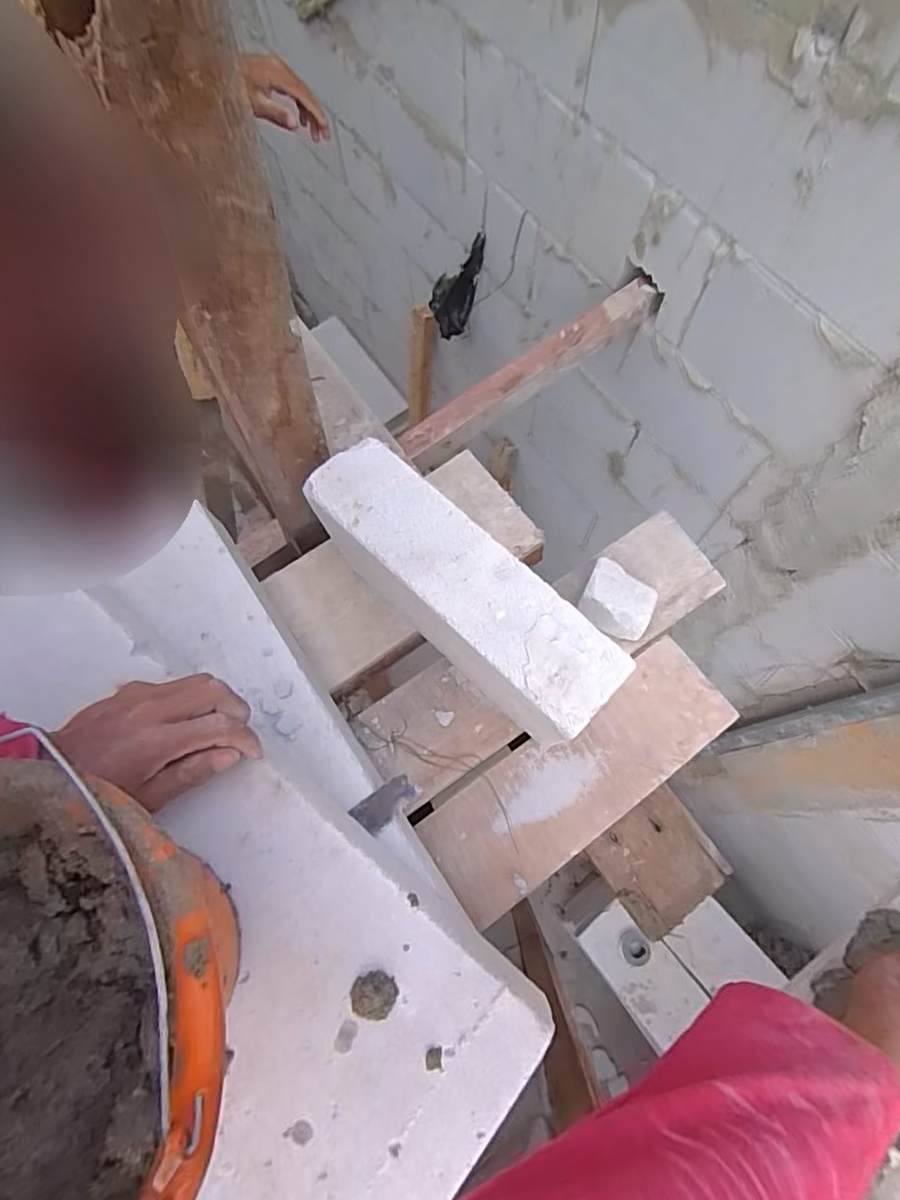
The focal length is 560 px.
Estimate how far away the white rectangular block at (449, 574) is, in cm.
52.5
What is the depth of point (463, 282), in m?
1.291
